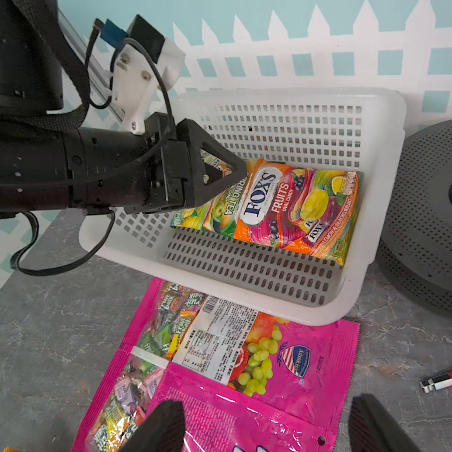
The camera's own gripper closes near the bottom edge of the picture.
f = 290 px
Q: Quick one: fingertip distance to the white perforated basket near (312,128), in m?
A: approximately 0.374 m
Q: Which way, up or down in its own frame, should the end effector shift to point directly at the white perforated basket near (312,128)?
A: up
